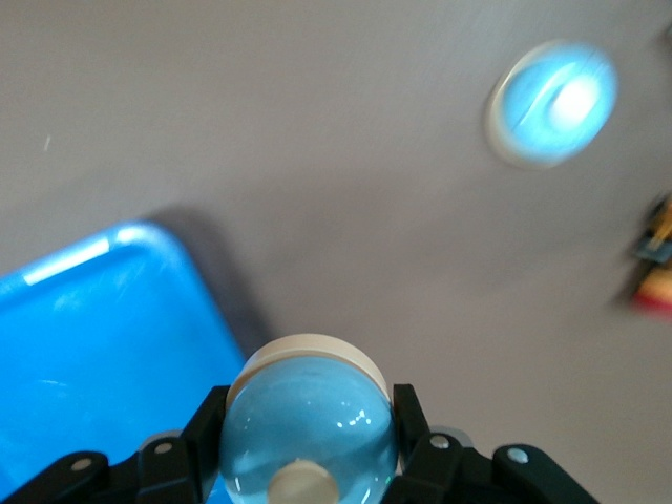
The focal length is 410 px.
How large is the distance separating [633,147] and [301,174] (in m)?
0.21

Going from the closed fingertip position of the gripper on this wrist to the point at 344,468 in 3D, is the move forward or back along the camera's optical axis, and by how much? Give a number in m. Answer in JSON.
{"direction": "back", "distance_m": 0.048}

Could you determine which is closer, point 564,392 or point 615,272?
point 615,272

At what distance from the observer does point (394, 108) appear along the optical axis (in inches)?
10.16

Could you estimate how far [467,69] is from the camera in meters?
0.25

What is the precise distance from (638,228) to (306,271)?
0.742 feet

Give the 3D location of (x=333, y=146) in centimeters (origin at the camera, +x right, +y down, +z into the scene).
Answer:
(-0.3, -7.1, 26.7)

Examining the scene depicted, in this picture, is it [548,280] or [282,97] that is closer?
[282,97]

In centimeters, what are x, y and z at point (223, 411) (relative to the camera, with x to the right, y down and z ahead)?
(-4.0, 5.5, 14.0)

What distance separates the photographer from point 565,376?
30.2 centimetres

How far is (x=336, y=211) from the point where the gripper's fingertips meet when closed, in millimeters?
146

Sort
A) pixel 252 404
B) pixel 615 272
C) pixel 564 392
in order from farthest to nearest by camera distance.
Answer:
1. pixel 564 392
2. pixel 615 272
3. pixel 252 404

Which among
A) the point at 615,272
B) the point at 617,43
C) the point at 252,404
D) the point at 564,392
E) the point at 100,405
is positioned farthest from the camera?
the point at 100,405

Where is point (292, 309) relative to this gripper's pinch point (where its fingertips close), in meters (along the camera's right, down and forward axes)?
(-0.023, -0.019, 0.138)

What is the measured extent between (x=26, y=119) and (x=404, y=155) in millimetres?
259

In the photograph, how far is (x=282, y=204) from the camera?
280 mm

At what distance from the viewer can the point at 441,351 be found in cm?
30.3

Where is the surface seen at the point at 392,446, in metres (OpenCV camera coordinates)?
(0.017, 0.060, 0.126)

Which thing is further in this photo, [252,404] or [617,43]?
[617,43]

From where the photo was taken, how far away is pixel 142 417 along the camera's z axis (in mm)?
332

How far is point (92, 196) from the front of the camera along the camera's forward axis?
287mm

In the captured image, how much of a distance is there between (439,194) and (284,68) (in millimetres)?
129

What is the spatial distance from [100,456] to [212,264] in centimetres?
19.5

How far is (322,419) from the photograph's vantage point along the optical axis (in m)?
0.12

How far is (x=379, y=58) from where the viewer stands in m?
0.25

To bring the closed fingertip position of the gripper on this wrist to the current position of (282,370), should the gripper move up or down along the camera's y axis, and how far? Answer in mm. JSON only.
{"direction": "up", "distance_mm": 23}

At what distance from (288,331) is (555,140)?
0.736 ft
